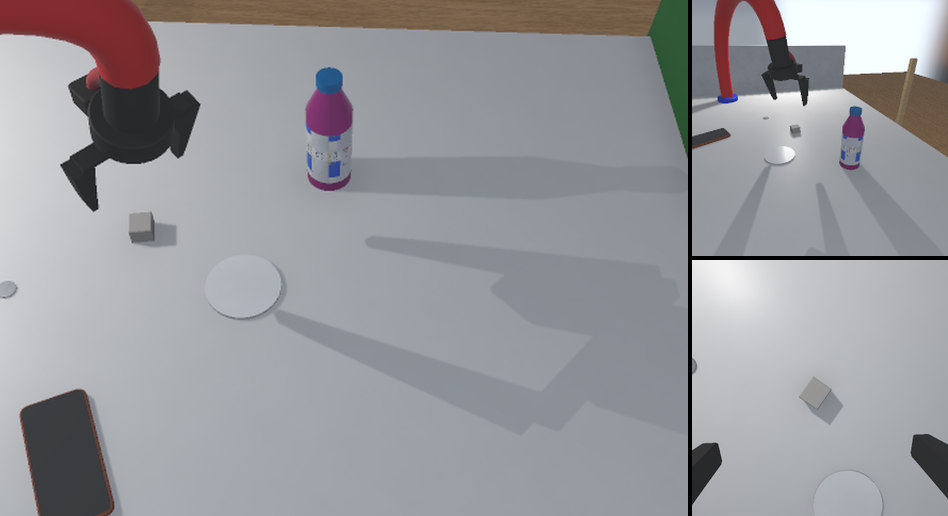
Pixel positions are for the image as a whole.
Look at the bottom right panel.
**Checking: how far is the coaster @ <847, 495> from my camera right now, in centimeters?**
20.4 cm.

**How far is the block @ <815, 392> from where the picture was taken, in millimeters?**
183 mm.

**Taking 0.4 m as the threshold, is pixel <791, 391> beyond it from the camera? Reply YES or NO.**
NO.

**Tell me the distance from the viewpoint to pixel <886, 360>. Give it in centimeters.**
20.8 cm.

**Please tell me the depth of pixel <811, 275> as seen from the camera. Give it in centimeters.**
20.3 cm.

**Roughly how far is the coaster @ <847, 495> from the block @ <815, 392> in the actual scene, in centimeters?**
13.9 cm.

